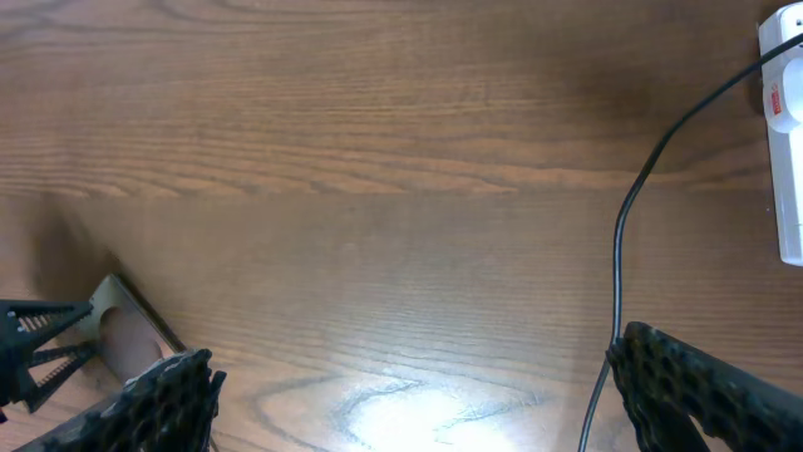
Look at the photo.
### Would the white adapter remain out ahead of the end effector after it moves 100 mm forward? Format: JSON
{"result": true}

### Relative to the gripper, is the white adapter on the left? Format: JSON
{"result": false}

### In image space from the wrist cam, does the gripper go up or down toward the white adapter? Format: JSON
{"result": "up"}

